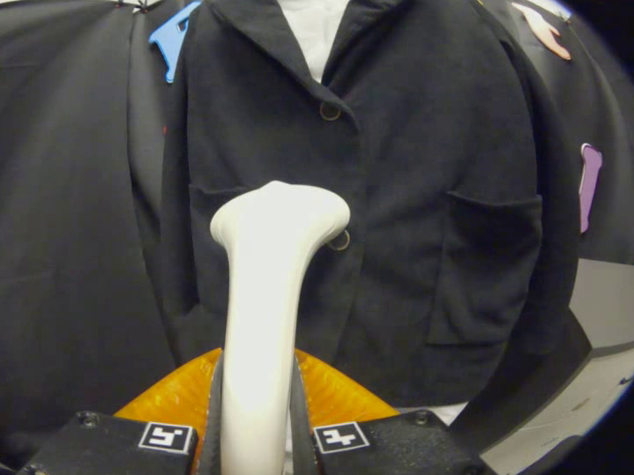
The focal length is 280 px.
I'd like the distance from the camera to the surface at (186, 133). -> 0.263 m
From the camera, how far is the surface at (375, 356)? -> 0.244 m
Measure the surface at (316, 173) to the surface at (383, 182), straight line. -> 0.055 m
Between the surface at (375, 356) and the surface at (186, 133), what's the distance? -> 0.324 m
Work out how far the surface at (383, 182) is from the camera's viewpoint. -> 0.220 m
